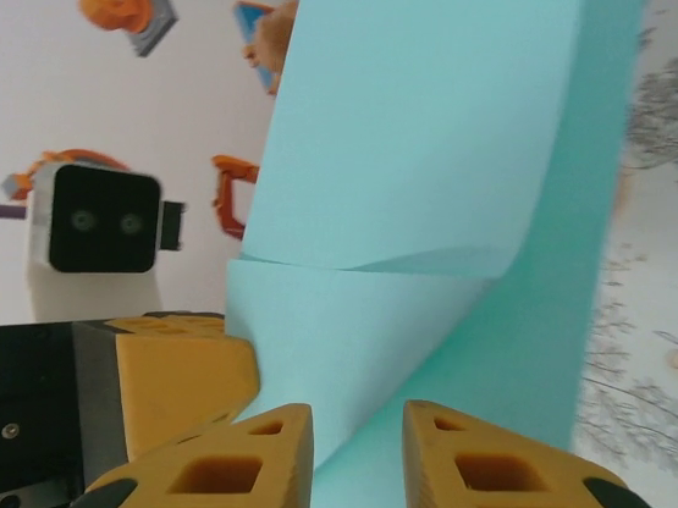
Would you say the point at (x=70, y=280) sits under 4.9in away from the camera?
no
Estimate depth: the point at (x=657, y=210).
8.0in
Which one is deeper in the image, the point at (x=53, y=326) or the point at (x=197, y=366)?
the point at (x=53, y=326)
What is the Euclidean distance between the point at (x=38, y=417) and the point at (x=53, y=326)?
1.2in
Estimate the camera's range to the point at (x=103, y=108).
25.7in
How far does the point at (x=38, y=417) lie from the point of view of this shot?
6.4in
Is the gap between the camera and the point at (x=142, y=226) smaller than 20in?
yes
Please compute the straight-line distance between the point at (x=70, y=280) and the point at (x=197, y=366).
3.4in
